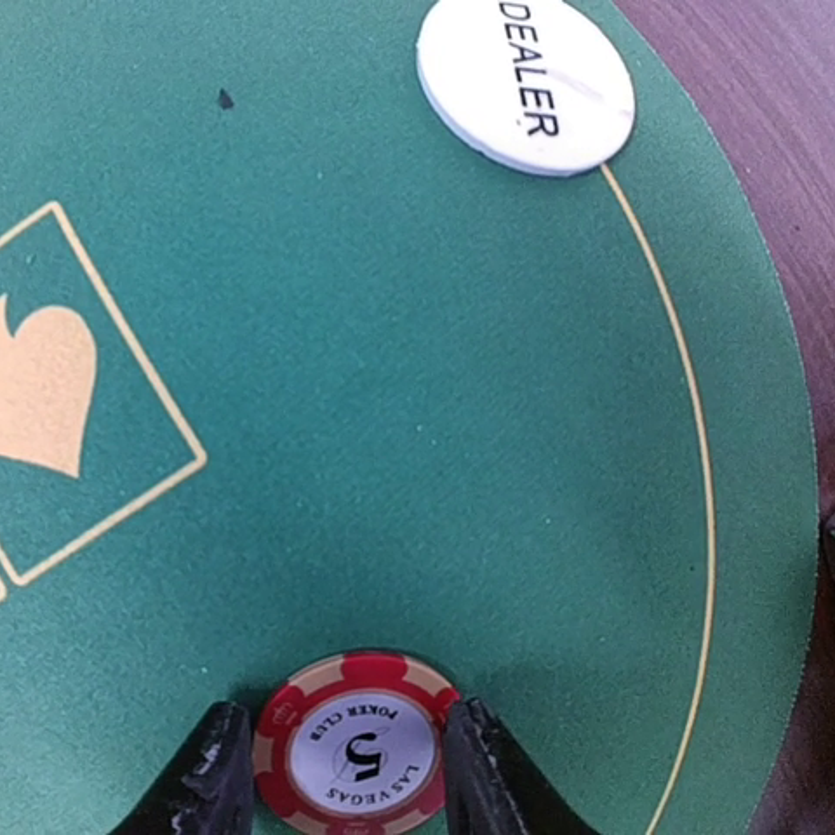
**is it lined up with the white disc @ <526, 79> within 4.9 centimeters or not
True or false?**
False.

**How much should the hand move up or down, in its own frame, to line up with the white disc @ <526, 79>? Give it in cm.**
up 10.7

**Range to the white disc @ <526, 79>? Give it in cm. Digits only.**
10.0

